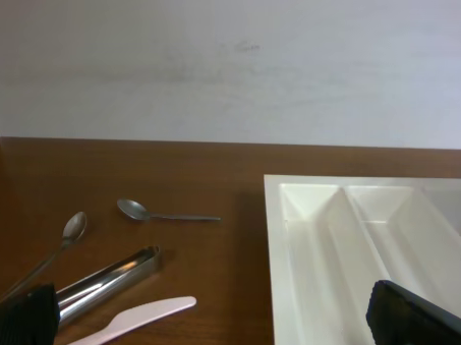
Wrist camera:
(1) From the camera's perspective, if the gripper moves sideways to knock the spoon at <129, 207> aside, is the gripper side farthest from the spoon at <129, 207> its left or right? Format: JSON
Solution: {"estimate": "right"}
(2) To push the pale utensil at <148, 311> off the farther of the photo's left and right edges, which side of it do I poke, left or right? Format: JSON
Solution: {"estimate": "left"}
